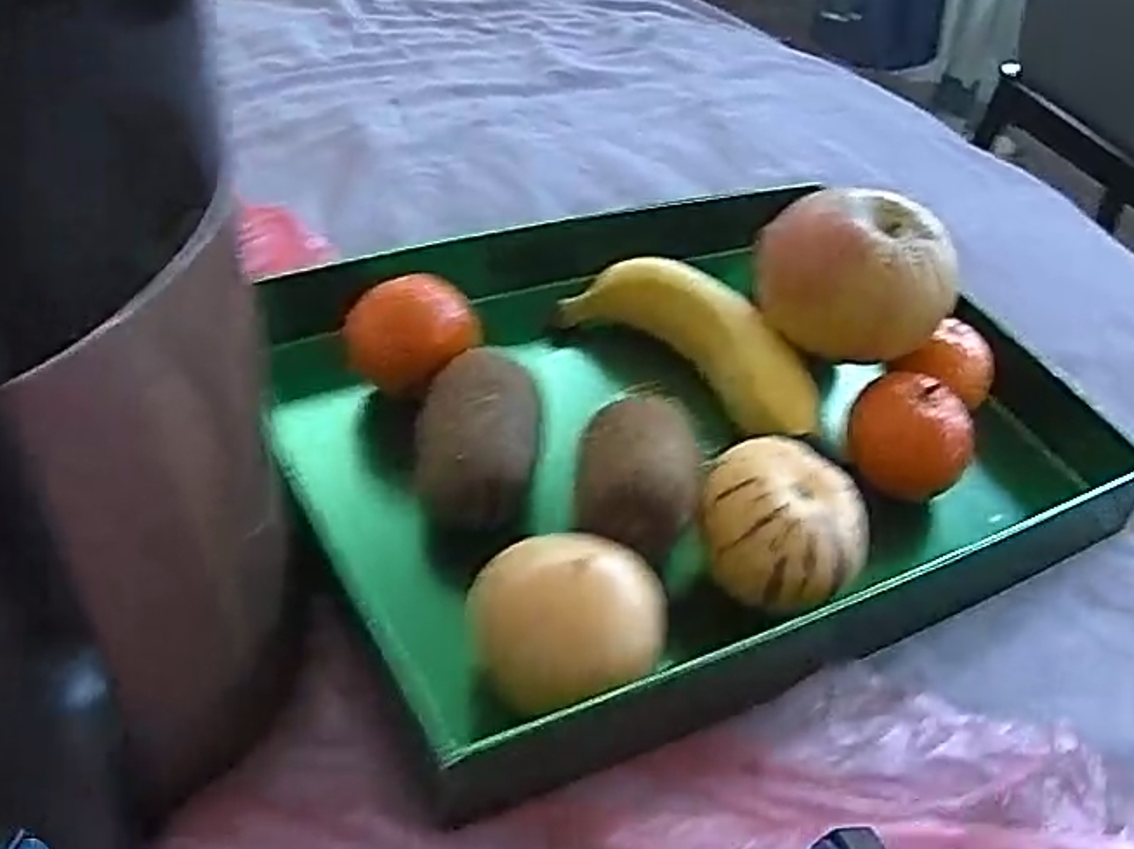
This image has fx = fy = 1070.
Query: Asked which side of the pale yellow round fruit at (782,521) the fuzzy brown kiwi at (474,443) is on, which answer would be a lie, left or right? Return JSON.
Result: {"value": "right"}
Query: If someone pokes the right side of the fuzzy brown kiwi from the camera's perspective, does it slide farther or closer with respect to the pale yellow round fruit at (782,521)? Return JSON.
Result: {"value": "farther"}
